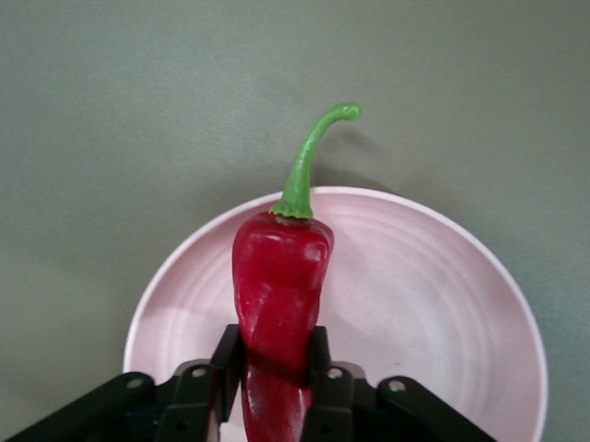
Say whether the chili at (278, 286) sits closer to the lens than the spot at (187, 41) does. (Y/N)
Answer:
Y.
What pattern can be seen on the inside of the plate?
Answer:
Faint concentric rings
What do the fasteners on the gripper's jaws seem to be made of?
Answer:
They seem to be made of metal.
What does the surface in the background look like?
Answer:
A plain grey-green surface
